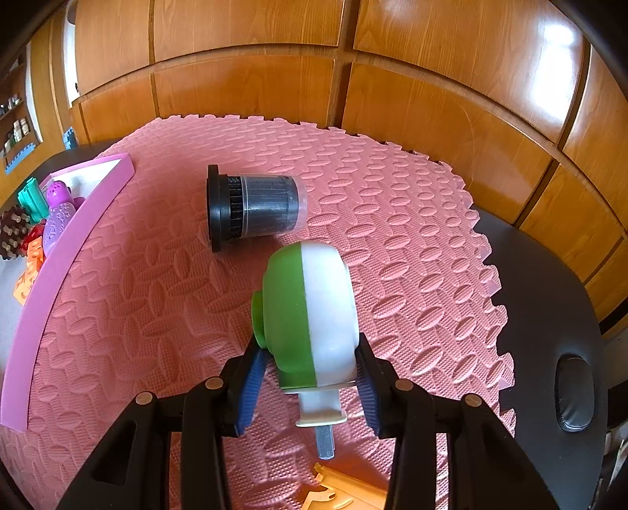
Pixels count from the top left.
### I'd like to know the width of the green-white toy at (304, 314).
0.032 meters

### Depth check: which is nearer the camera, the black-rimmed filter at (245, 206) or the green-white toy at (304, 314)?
the green-white toy

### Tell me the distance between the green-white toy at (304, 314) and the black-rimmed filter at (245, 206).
0.081 meters

